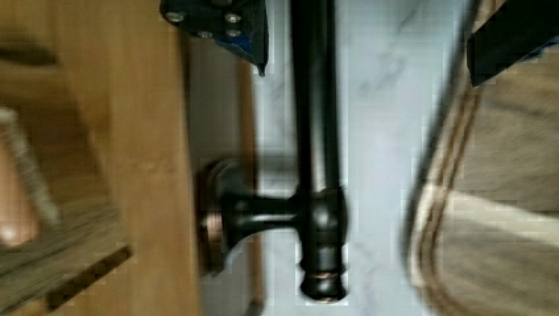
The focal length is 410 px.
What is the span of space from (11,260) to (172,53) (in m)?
0.081

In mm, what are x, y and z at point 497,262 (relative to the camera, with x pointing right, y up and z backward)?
(128, -66, -246)

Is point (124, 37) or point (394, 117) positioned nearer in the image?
point (124, 37)

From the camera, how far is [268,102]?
27.0cm

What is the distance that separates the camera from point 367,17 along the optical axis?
0.832 ft

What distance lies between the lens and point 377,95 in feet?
0.846

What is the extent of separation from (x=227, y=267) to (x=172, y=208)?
54mm

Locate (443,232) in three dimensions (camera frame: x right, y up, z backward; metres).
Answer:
(0.096, -0.048, -0.248)

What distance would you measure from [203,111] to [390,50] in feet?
0.435

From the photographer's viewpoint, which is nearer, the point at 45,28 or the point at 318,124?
the point at 45,28

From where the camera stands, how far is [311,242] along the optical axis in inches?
7.42

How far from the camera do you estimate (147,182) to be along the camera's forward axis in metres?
0.151

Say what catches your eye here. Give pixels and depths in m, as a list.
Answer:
- round-based post (227, 220): 0.182 m
- bar (315, 132): 0.185 m

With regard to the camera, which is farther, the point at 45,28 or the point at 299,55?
the point at 299,55

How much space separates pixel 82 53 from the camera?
148 mm

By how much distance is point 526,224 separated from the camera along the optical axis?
241 millimetres

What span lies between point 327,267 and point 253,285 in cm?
9.0

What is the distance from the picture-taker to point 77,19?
0.147 m
